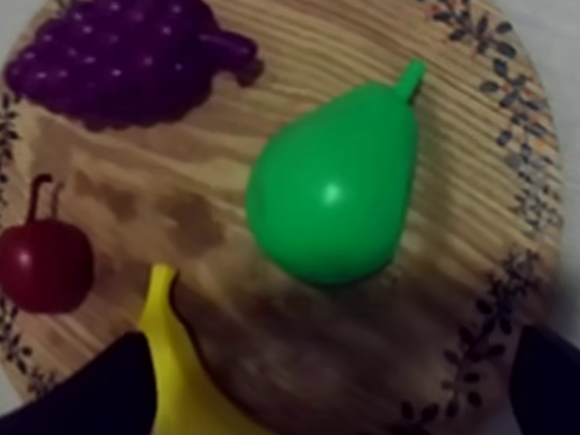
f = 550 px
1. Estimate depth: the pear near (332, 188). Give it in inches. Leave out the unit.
7.8
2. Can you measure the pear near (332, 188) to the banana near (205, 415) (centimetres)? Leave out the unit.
11.5
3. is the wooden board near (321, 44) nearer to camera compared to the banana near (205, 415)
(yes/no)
no
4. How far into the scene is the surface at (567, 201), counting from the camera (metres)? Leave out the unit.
0.231
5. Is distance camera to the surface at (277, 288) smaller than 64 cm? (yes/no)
yes
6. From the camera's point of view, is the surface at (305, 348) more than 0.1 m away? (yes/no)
yes
